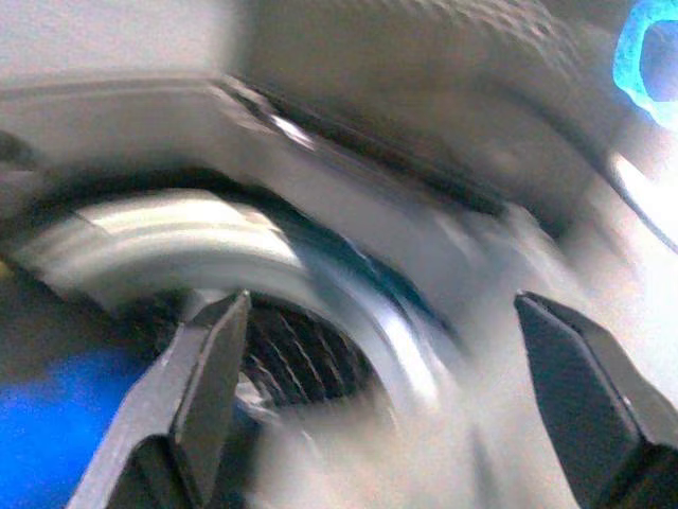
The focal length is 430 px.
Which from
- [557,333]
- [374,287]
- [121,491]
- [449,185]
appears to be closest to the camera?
[121,491]

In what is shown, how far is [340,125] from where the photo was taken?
0.436 metres

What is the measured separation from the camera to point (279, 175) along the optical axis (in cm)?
48.2

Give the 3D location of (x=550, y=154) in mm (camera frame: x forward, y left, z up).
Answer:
(296, -145, 65)

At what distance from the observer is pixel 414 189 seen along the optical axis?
37.6cm

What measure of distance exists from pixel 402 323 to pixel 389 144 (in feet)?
0.585

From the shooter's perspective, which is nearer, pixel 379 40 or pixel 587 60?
pixel 587 60

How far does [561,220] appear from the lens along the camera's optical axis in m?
0.297

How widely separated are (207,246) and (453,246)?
303 mm

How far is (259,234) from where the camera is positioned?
1.708 feet

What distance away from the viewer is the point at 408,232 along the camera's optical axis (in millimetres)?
380

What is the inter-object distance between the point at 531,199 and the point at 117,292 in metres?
0.434

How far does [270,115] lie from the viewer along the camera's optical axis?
48.1cm

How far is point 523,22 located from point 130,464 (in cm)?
34.1

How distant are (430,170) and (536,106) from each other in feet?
0.320

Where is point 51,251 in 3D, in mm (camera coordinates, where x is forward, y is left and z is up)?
(423, 288, -4)

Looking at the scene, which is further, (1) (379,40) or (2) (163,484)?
(1) (379,40)

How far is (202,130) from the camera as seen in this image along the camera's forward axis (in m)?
0.497

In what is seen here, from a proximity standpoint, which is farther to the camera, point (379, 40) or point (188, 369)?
point (379, 40)

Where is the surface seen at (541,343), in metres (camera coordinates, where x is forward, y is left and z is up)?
(0.097, -0.046, -0.022)

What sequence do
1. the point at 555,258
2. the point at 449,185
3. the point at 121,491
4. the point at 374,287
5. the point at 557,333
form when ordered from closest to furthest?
the point at 121,491 → the point at 557,333 → the point at 555,258 → the point at 449,185 → the point at 374,287

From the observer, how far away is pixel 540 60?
292mm

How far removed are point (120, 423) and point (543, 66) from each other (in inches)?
12.66
